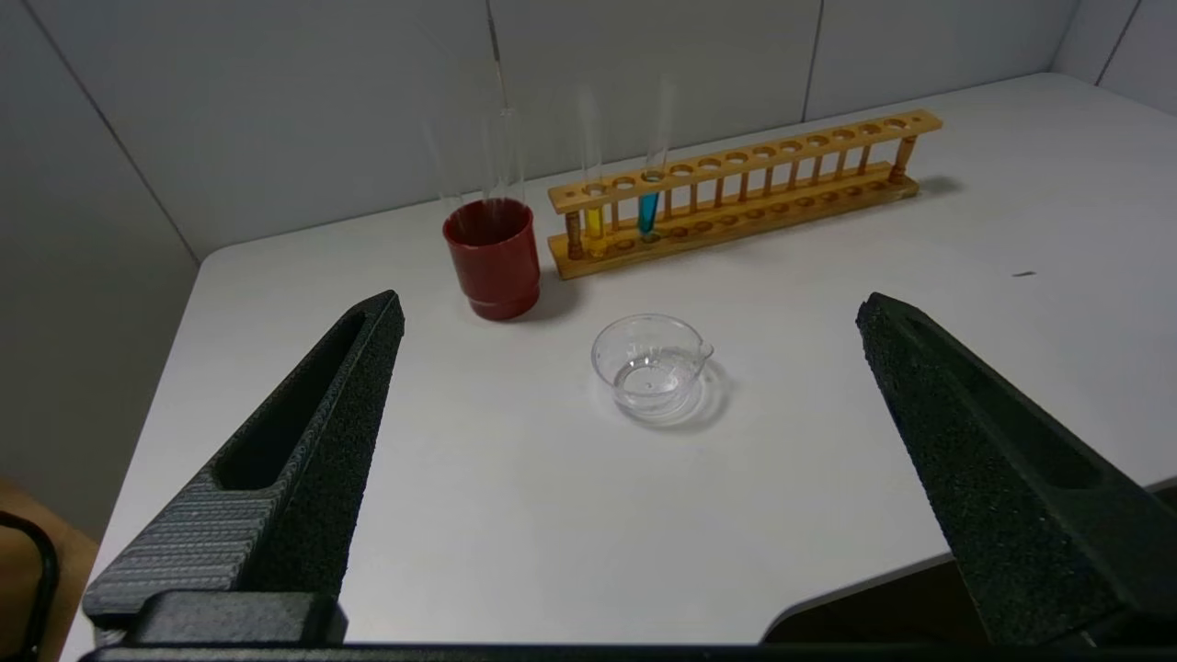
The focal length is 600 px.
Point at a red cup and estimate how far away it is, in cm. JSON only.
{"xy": [504, 258], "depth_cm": 50.5}
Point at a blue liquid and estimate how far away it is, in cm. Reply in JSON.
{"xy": [647, 205], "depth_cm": 57.5}
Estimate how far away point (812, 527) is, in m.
0.379
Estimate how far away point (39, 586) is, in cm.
125.9
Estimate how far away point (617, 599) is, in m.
0.360
